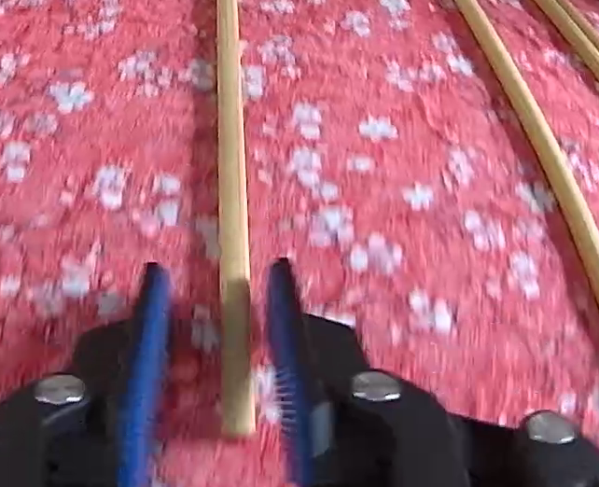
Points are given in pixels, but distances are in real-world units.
Going straight from the spot at pixel 249,337 to the spot at pixel 85,32 covers 5 inches.
Going straight from the spot at pixel 259,327 to the spot at pixel 453,435 covers 3 inches.
Going straight from the spot at pixel 219,486 to the spot at pixel 409,175 covers 4 inches.
The range from the camera to the spot at pixel 460,196 is 6 inches.
The camera depth at the spot at pixel 85,32 is 7 inches.
